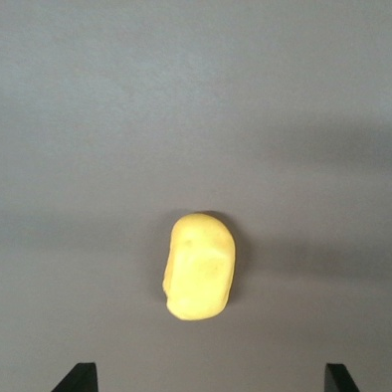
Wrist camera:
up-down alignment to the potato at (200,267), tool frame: up: 0.031 metres
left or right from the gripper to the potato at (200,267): left
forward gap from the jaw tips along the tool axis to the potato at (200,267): 0.136 metres
